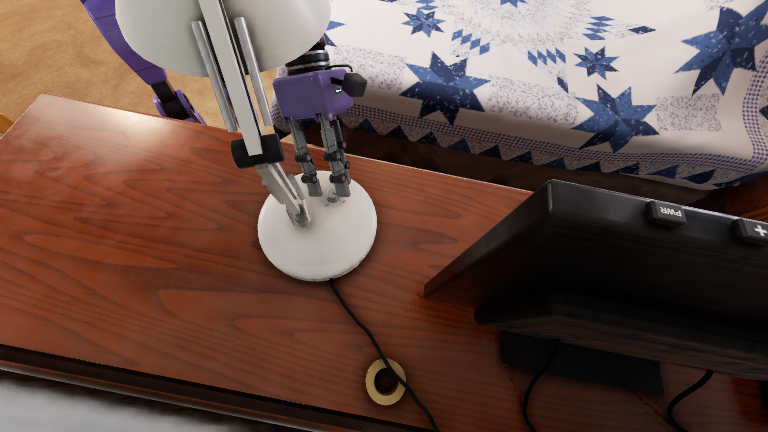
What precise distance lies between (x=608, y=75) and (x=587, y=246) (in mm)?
1276

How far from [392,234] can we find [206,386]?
0.390 metres

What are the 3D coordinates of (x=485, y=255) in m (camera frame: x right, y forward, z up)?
(0.085, 0.240, -0.033)

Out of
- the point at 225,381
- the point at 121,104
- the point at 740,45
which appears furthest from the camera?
the point at 121,104

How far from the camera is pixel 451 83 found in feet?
3.280

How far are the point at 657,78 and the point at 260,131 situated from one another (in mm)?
1426

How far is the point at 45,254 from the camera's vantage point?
1.572 feet

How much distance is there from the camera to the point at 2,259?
18.52 inches

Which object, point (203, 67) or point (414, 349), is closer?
point (203, 67)

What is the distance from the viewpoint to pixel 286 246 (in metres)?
0.485

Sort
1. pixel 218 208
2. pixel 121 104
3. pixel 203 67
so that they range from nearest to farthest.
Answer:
1. pixel 203 67
2. pixel 218 208
3. pixel 121 104

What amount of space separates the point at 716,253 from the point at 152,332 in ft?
2.092

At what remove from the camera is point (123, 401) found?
0.438m

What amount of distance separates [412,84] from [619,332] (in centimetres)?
92.1

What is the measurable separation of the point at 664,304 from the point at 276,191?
0.388 metres

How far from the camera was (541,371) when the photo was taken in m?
0.420

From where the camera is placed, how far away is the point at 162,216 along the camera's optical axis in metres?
0.522

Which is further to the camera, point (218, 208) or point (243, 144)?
point (218, 208)

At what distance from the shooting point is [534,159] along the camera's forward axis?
3.896 ft

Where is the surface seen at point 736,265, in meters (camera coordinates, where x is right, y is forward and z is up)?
(0.210, 0.171, -0.029)

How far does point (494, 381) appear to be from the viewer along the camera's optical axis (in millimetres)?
461

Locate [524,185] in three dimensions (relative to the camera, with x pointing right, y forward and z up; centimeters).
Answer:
(67.5, 138.1, 14.6)

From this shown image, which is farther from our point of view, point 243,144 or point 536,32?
point 536,32
